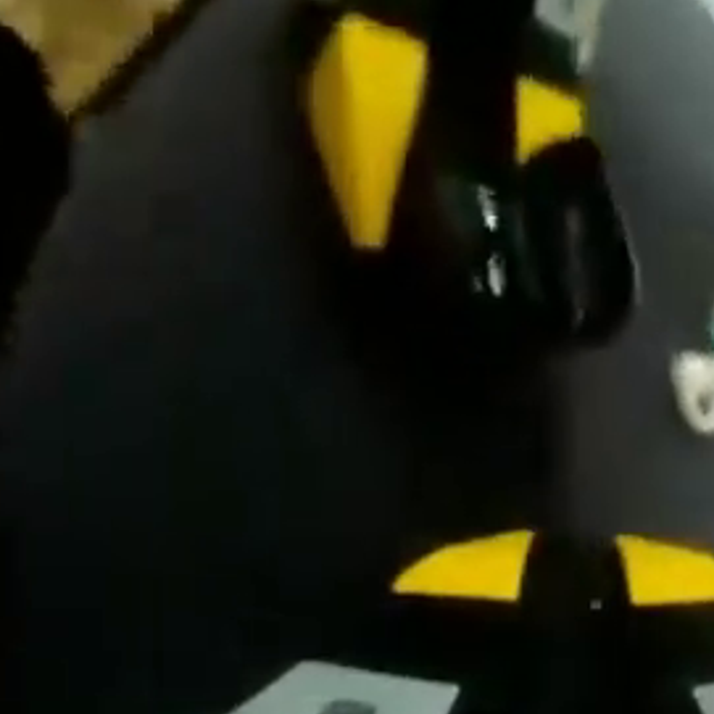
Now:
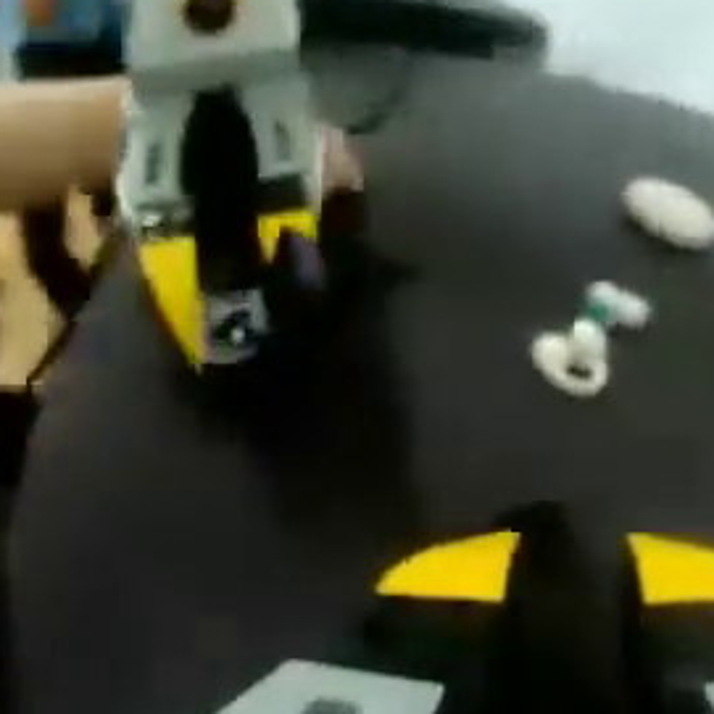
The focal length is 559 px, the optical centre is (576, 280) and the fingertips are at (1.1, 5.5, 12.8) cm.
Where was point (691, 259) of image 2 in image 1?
out of view
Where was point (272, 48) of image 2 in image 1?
out of view
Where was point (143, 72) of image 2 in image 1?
out of view
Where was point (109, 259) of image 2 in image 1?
out of view
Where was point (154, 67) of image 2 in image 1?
out of view
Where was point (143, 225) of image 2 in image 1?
out of view
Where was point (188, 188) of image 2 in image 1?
out of view
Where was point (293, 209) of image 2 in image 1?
[562, 91]
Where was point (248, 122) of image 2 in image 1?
out of view
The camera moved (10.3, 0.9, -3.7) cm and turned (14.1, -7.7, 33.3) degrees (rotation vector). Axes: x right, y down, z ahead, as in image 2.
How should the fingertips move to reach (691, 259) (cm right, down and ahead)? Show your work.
Match in image 1: out of view, so can't triangulate
Depth by eye ≈ 33.0 cm
Right of the camera = (x - centre x) · depth / focal length = (691 - 576) · 33.0 / 559 = 6.8 cm
Down from the camera = (y - centre y) · depth / focal length = (259 - 280) · 33.0 / 559 = -1.2 cm
Offset = (right, down, depth) - fingertips = (6.8, -1.2, 33.0) - (1.1, 5.5, 12.8) = (5.7, -6.7, 20.2) cm
Between the fingers? no
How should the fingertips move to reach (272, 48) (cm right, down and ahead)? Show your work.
Match in image 1: out of view, so can't triangulate
Depth by eye ≈ 19.7 cm
Right of the camera ≈ -12.9 cm
Down from the camera ≈ -9.8 cm
Offset = (right, down, depth) - fingertips = (-12.9, -9.8, 19.7) - (1.1, 5.5, 12.8) = (-14.0, -15.3, 6.9) cm
Between the fingers? no
